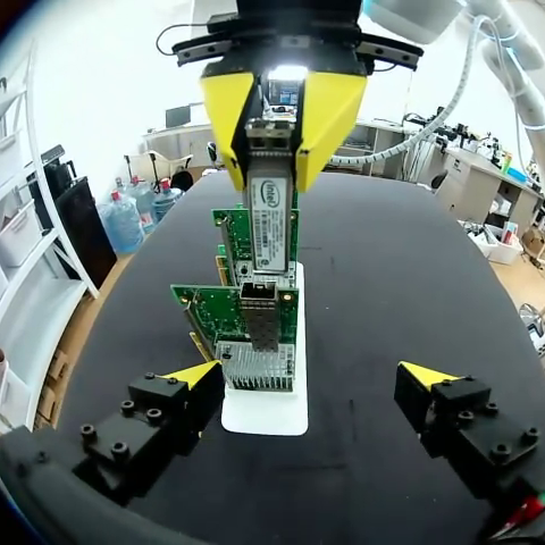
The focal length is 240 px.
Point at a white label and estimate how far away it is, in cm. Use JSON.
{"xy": [268, 192], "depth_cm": 8.2}
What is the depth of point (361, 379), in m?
0.227
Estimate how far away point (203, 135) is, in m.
2.475
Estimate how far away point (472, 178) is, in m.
1.443
